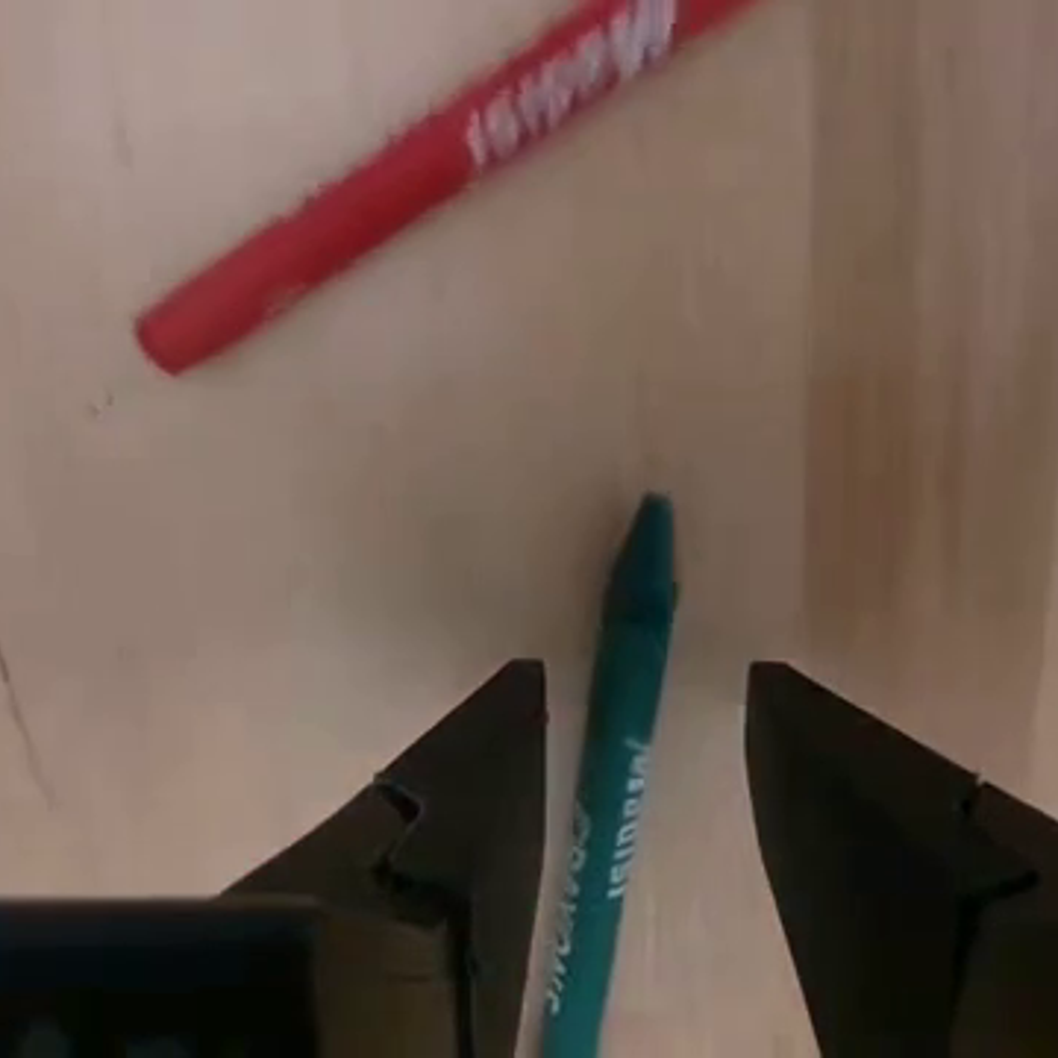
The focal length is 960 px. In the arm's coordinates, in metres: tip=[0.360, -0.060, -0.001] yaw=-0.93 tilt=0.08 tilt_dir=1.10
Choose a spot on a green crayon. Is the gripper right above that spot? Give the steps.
Green crayon: at (618, 745)
Spot straight below the gripper: (657, 691)
Error right in the picture: about -0.004 m
Error up in the picture: about -0.007 m
Picture right, in the arm's axes = (cos(yaw), sin(yaw)) = (cos(-0.93), sin(-0.93)) = (0.598, -0.802)
Picture up, in the arm's axes = (-sin(yaw), cos(yaw)) = (0.802, 0.598)
Move = error right * picture right + error up * picture up = -0.004 * (0.598, -0.802) + (-0.007) * (0.802, 0.598) = (-0.008, -0.001) m
New position = tip + move = (0.360, -0.060) + (-0.008, -0.001) = (0.352, -0.061) m
Distance to move = sqrt((-0.008)^2 + (-0.001)^2) = 0.008 m
Lined up (within 0.02 m)? 0.008 < 0.02, so yes
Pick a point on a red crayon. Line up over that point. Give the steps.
Red crayon: at (427, 180)
Spot straight below the gripper: (657, 691)
Error right in the picture: about -0.024 m
Error up in the picture: about 0.055 m
Picture right, in the arm's axes = (cos(yaw), sin(yaw)) = (cos(-0.93), sin(-0.93)) = (0.598, -0.802)
Picture up, in the arm's axes = (-sin(yaw), cos(yaw)) = (0.802, 0.598)
Move = error right * picture right + error up * picture up = -0.024 * (0.598, -0.802) + 0.055 * (0.802, 0.598) = (0.030, 0.052) m
New position = tip + move = (0.360, -0.060) + (0.030, 0.052) = (0.390, -0.008) m
Distance to move = sqrt(0.030^2 + 0.052^2) = 0.060 m
Lined up before the move (within 0.02 m)? 0.060 >= 0.02, so no
